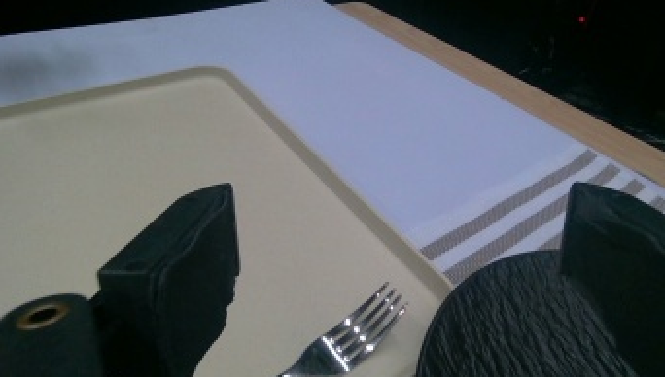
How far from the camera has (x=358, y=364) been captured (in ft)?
0.731

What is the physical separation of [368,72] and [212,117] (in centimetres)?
19.0

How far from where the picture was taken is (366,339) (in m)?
0.232

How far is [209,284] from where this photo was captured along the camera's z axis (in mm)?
80

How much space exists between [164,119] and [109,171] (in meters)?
0.080

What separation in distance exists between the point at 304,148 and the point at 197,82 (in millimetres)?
173

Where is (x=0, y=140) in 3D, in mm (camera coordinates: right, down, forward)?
(-268, -39, 359)

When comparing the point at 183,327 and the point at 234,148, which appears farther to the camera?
the point at 234,148

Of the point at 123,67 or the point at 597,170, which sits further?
the point at 123,67

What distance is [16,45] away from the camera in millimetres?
498

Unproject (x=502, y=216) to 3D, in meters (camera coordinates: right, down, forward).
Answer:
(0.129, 0.021, 0.312)

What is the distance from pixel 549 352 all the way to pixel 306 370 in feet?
0.419

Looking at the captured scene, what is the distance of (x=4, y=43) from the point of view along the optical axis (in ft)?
1.643

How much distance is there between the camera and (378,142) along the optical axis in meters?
0.383

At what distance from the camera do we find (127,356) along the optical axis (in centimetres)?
6.7

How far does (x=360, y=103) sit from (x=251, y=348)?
0.908 ft

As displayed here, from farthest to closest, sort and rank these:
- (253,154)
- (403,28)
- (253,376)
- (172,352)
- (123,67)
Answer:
(403,28), (123,67), (253,154), (253,376), (172,352)

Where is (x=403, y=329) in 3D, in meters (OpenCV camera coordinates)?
(0.040, 0.080, 0.239)

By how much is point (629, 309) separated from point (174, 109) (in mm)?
403

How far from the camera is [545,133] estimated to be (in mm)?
404

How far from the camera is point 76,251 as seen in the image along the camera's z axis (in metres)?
0.276

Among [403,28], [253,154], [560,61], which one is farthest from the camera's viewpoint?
[560,61]

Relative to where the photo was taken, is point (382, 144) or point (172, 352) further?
point (382, 144)
